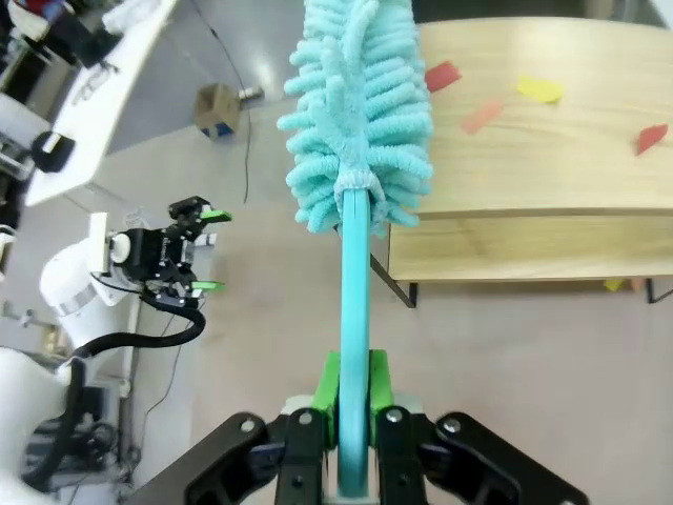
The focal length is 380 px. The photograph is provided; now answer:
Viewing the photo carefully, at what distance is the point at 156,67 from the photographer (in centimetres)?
265.8

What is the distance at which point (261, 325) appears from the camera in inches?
25.75

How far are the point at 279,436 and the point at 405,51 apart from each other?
0.155 metres

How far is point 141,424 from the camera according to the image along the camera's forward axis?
65.87 inches

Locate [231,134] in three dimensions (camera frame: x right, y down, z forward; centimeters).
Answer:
(-58.8, -73.9, 205.9)

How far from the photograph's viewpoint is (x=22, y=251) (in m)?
2.655

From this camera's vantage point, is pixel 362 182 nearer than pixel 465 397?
Yes

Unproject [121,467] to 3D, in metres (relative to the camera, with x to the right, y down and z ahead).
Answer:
(-1.137, 1.102, 1.598)

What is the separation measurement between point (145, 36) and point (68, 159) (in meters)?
0.600

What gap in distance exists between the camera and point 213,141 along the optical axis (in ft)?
6.881

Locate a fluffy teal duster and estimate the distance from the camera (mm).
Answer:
[358,116], 135 mm

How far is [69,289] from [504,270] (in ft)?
1.894

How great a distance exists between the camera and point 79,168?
1.090 meters

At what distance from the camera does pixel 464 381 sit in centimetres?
51.5

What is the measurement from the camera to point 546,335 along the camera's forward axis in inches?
19.28

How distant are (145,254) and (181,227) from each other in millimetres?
60

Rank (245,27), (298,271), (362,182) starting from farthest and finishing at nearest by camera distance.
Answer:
(245,27), (298,271), (362,182)

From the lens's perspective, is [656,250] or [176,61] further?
[176,61]
